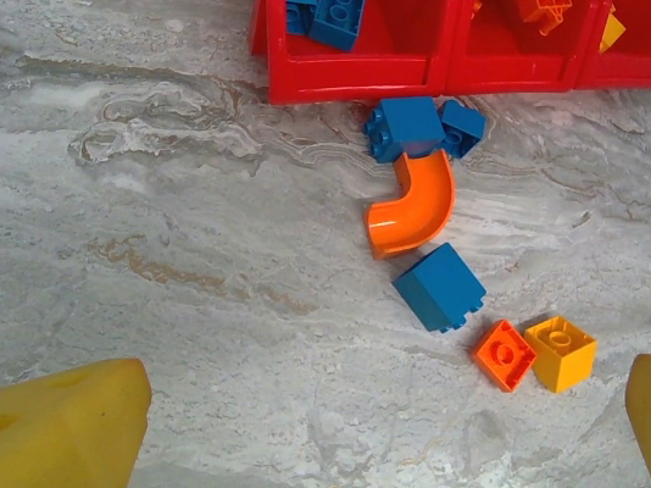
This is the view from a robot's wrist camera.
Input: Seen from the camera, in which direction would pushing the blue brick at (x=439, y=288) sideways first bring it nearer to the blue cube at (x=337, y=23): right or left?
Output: left
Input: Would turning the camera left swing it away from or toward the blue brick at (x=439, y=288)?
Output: away from
